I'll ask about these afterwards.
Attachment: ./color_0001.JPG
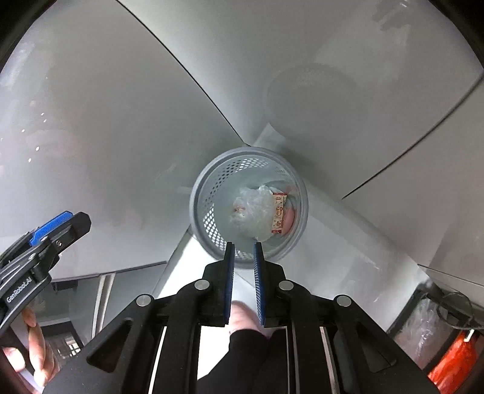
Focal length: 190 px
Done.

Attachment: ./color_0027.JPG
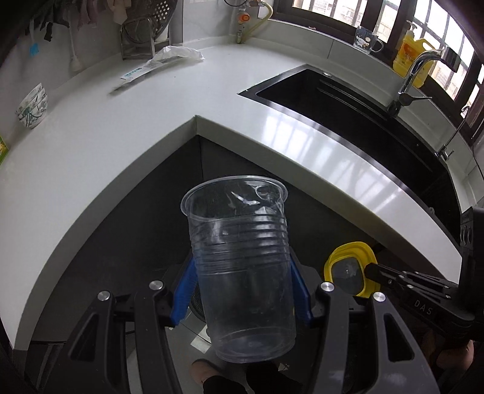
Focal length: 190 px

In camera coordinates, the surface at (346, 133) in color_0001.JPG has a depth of 18.8 centimeters.
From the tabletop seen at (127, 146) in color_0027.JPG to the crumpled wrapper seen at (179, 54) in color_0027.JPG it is 31.7 centimeters.
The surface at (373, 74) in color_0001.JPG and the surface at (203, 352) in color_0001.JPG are 96.1 centimeters apart.
